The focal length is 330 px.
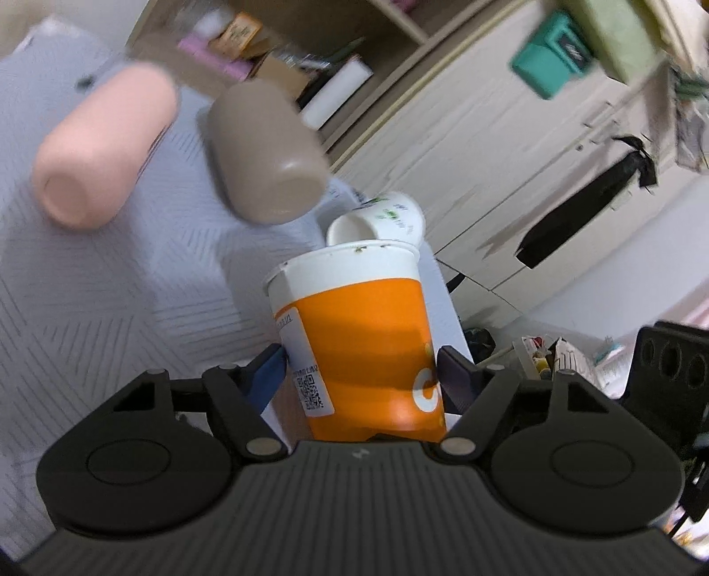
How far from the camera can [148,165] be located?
184 mm

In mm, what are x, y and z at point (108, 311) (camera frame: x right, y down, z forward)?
(-117, 17, 121)

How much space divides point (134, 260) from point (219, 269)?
55mm

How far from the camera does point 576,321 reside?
3.805 feet

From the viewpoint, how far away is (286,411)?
0.541 feet

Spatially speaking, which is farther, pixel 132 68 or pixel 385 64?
pixel 385 64

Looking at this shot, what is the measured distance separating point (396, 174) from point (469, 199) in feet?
0.664

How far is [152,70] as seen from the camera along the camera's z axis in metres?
0.142

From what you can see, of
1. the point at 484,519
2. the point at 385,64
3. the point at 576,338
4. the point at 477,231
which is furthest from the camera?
the point at 576,338

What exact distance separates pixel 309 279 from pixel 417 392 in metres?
0.063

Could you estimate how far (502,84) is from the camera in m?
0.516

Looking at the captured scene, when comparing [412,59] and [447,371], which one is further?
[412,59]

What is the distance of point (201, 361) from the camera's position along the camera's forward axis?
0.147 meters

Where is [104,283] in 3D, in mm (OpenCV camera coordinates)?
(-123, 4, 125)

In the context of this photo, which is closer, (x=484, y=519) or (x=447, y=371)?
(x=484, y=519)

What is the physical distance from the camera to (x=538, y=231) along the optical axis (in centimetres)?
74.8

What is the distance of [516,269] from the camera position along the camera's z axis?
102.7 cm

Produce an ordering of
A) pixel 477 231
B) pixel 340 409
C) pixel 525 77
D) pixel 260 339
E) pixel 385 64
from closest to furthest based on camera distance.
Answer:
pixel 340 409 → pixel 260 339 → pixel 525 77 → pixel 385 64 → pixel 477 231

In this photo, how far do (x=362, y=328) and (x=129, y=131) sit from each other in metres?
0.142

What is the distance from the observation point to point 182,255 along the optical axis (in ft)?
0.564

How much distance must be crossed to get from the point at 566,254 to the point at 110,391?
4.222ft

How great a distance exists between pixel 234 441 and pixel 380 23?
2.949 ft

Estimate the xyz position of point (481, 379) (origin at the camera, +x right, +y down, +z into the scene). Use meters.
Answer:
(0.042, 0.036, 0.104)
